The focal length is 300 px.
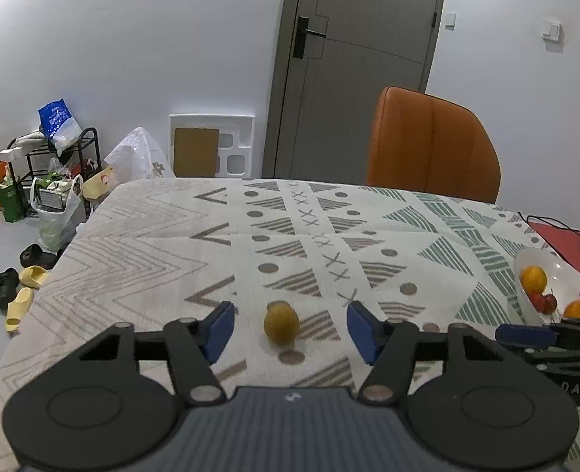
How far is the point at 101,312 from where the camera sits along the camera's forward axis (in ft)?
0.63

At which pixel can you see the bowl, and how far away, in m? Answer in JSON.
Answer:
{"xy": [523, 258], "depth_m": 0.281}

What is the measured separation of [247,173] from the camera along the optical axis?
1609 mm

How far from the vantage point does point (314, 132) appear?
1559 millimetres

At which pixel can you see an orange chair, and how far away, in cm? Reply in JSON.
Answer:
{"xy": [430, 147], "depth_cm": 70.0}

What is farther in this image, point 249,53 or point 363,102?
point 363,102

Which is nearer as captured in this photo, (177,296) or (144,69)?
(177,296)

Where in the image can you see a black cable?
[572,230]

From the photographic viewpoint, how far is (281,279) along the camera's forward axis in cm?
25.2

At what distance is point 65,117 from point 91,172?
371 mm

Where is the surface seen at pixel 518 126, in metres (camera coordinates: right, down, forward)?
(0.907, -0.437, 0.847)

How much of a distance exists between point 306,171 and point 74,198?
128.6 cm

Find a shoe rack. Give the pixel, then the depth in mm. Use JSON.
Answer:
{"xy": [58, 159], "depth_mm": 1239}

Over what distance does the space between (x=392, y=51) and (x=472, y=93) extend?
1.686ft

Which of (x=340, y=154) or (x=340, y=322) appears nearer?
(x=340, y=322)

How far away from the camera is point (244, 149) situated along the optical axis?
5.036 feet

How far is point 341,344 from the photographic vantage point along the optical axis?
0.20 meters

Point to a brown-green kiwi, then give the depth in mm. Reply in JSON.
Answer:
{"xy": [281, 323], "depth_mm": 192}

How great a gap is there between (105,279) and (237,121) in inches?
54.93

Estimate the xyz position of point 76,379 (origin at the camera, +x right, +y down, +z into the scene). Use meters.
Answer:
(-0.054, 0.036, 0.053)

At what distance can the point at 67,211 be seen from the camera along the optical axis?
113.2cm

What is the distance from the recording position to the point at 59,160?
124.4 cm
